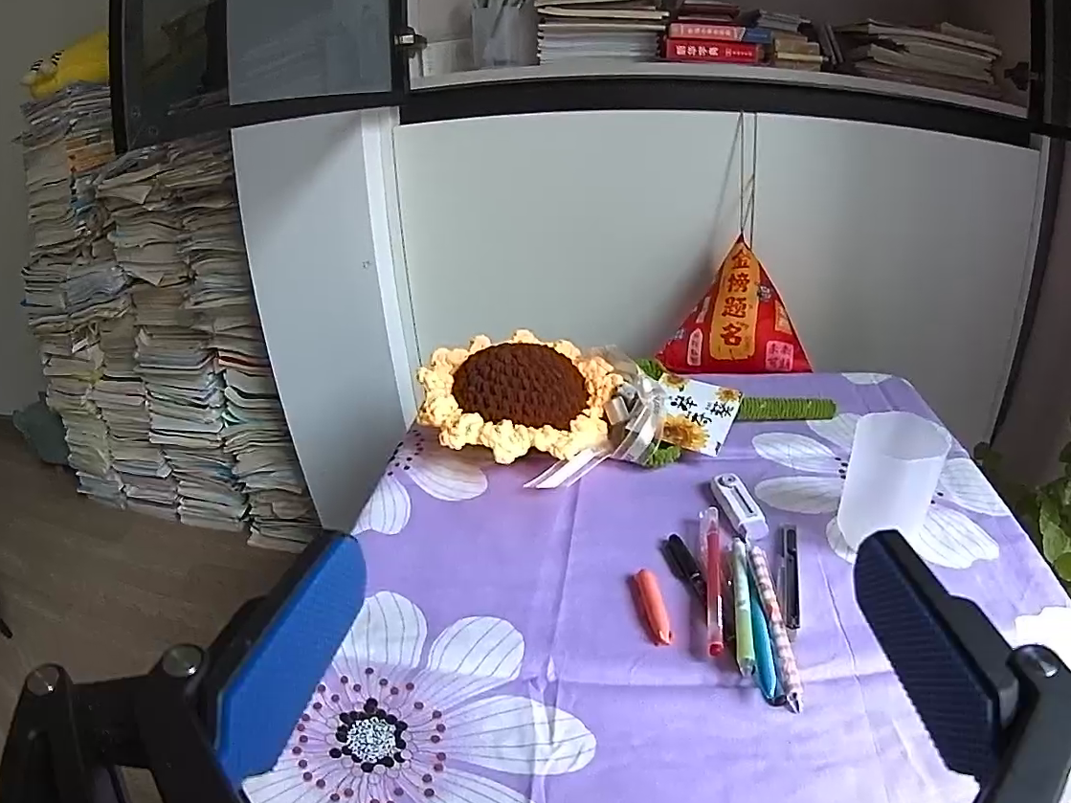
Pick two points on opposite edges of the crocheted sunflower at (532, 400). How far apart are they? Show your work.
Real size ≈ 19.0 cm
Edges: (418, 373), (603, 418)
Apparent size = sqrt((603 - 418)^2 + (418 - 373)^2) = 190 px
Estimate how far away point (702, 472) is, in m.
0.52
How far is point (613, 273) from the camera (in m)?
0.84
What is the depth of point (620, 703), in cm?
30.8
